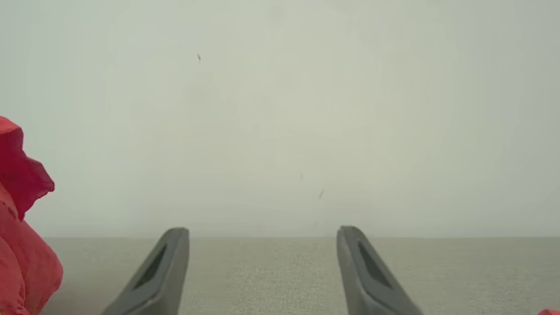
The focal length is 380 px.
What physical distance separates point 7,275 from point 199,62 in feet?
1.375

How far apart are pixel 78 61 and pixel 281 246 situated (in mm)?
461

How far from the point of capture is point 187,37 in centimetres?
59.1

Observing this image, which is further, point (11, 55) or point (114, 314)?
point (11, 55)

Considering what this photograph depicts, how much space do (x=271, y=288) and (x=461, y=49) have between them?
41.7 cm

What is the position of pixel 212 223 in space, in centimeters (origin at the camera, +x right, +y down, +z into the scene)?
(-12.6, 12.3, 68.8)

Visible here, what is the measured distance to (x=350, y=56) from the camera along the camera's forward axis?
22.10 inches

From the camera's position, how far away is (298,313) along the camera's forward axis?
35.2cm

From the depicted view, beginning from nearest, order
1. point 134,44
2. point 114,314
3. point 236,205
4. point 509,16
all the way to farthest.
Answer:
point 114,314 → point 509,16 → point 134,44 → point 236,205

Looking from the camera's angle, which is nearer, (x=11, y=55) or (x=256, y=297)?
(x=256, y=297)

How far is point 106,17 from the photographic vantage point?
60.2 centimetres

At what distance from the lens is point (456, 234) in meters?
0.621

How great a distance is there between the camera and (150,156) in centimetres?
66.4

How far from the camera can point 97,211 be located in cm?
72.1

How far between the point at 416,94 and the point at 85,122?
1.824 feet

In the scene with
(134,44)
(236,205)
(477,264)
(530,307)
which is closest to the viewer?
(530,307)

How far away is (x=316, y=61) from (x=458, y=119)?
226 millimetres

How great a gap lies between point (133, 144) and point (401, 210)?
47.7cm

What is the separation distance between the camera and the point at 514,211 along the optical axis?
23.28 inches

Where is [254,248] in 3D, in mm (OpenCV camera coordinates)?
(-34, 120, 482)

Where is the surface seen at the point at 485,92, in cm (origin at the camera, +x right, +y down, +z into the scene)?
(29.3, -9.2, 54.6)

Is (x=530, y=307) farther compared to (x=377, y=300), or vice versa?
(x=530, y=307)

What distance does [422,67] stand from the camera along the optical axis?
55.0 centimetres
